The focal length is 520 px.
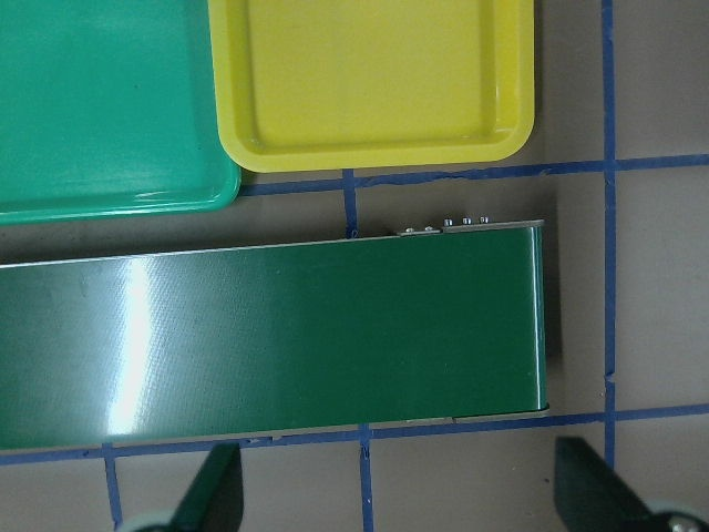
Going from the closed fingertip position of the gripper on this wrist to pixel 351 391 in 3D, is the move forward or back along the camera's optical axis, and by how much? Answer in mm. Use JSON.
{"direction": "forward", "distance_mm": 254}

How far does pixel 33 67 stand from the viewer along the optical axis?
1.453ft

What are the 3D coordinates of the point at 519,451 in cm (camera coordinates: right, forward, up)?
(15.7, 50.0, -18.0)

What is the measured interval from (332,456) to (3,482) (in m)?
0.318

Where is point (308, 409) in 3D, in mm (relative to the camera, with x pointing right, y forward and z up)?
(-39, 415, -116)

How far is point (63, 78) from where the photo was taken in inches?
17.50

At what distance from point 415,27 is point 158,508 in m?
0.506

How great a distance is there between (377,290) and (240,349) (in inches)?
4.63

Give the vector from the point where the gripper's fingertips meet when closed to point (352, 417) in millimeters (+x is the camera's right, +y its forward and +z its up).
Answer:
(-15, 256, -65)

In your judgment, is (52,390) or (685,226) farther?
(685,226)

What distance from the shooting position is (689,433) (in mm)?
503

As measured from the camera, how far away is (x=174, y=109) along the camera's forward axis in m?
0.450

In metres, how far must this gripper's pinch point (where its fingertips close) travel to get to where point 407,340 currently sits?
0.252

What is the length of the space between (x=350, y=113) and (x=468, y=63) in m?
0.111

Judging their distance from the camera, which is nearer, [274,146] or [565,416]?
[274,146]

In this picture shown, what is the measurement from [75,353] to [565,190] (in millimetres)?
439

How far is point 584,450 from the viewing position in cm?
13.4

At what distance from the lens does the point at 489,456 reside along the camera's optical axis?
499mm

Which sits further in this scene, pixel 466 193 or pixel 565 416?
pixel 565 416

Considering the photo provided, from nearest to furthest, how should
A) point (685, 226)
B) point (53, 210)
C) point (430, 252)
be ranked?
point (430, 252)
point (53, 210)
point (685, 226)

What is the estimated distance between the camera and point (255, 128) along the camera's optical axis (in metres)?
0.451

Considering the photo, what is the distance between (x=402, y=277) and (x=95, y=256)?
0.918 feet

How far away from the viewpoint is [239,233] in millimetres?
467

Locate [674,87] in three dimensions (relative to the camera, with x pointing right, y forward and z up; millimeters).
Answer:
(284, 459, 160)

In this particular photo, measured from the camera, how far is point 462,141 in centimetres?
44.7

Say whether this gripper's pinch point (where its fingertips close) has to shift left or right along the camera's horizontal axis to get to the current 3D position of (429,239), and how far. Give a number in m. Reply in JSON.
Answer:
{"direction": "right", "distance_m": 0.044}

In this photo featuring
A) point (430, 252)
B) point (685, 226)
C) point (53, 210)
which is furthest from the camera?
point (685, 226)
